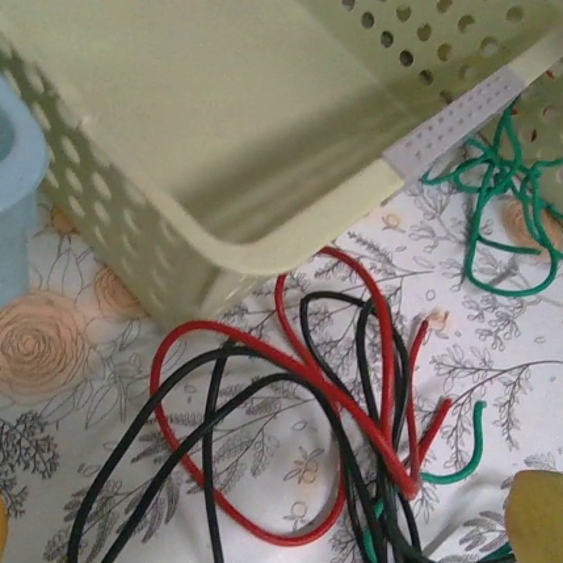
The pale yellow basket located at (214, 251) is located 5.6cm from the end effector's fingertips.
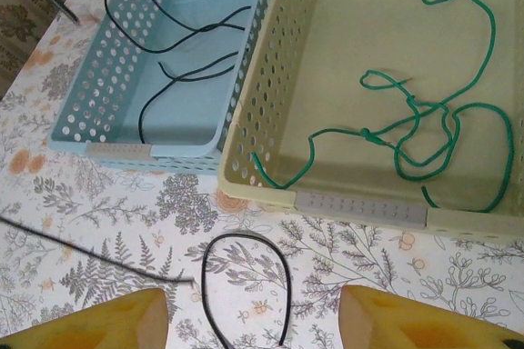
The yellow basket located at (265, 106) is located 24.1cm from the end effector's fingertips.
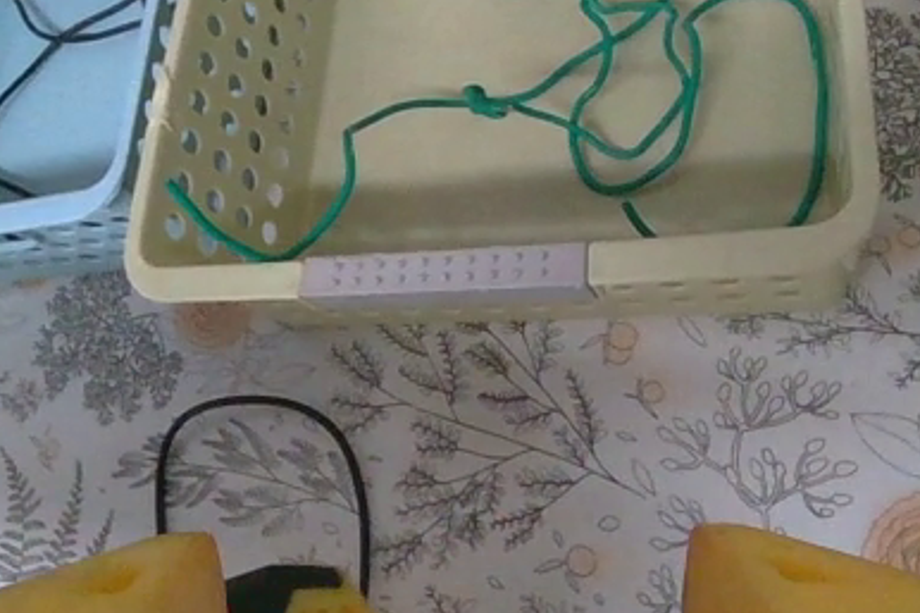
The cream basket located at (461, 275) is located 14.0cm from the end effector's fingertips.
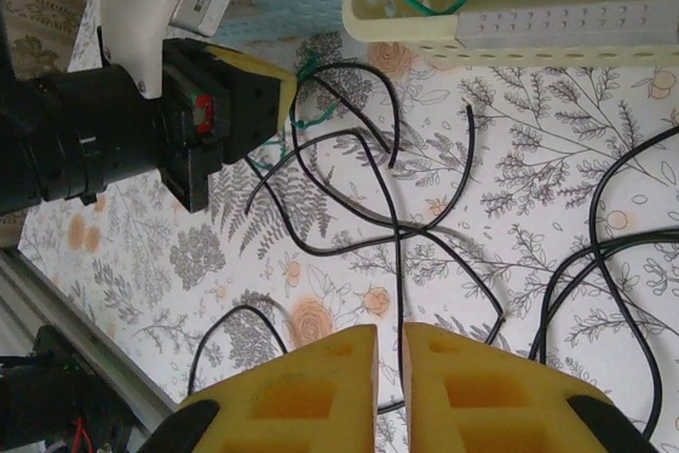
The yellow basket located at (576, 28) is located 12.8cm from the end effector's fingertips.
